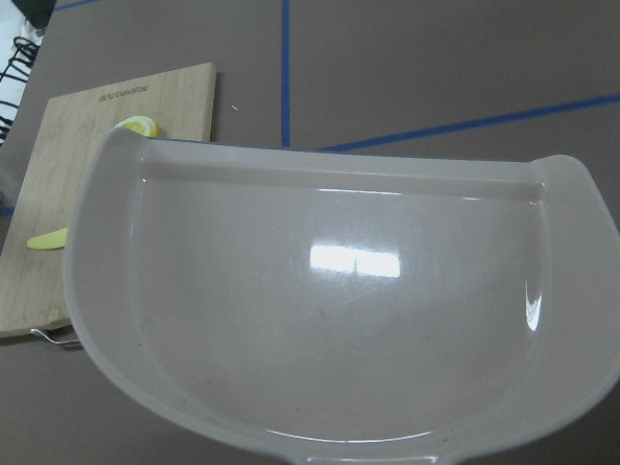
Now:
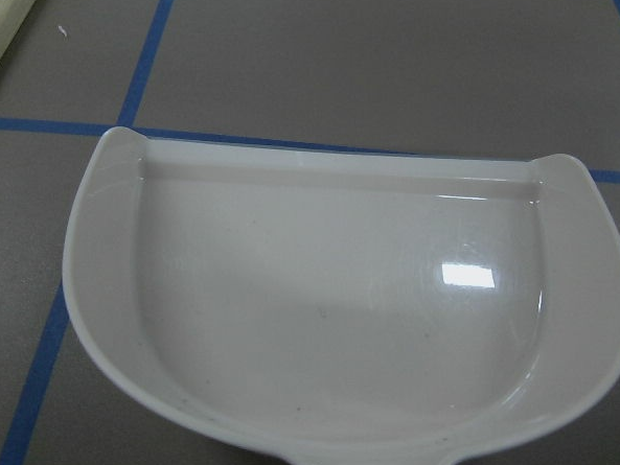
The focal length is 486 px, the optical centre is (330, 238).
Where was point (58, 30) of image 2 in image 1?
[232, 107]
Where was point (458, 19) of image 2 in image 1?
[477, 17]
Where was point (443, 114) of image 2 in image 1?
[474, 92]
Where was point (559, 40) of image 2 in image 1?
[556, 8]
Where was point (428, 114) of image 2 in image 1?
[463, 95]
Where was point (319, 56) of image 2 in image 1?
[386, 77]
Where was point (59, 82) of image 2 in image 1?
[243, 139]
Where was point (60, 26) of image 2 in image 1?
[232, 105]
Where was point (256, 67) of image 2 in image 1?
[349, 96]
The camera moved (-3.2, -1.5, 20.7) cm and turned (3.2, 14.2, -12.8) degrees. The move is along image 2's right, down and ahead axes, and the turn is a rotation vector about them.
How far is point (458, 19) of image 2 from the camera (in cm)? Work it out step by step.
In image 1: (477, 17)
Lens distortion: small
Without the rotation = (477, 17) rotated by (-3.2, -14.2, 12.8) degrees = (390, 81)
Parallax in x = 390 - 458 = -68 px
Pixels from centre = 390 - 330 = 60 px
Depth = (focal length × move right - pixels from centre × move ahead) / parallax = (486 × (-3.2) - 60 × 20.7) / (-68) = (-1555.2 - 1242) / (-68) = -2797.2 / (-68) = 41.1 cm
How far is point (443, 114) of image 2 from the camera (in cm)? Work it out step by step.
In image 1: (474, 92)
Lens distortion: small
Without the rotation = (474, 92) rotated by (-3.2, -14.2, 12.8) degrees = (373, 147)
Parallax in x = 373 - 443 = -70 px
Pixels from centre = 373 - 330 = 43 px
Depth = (focal length × move right - pixels from centre × move ahead) / parallax = (486 × (-3.2) - 43 × 20.7) / (-70) = (-1555.2 - 890.1) / (-70) = -2445.3 / (-70) = 34.9 cm
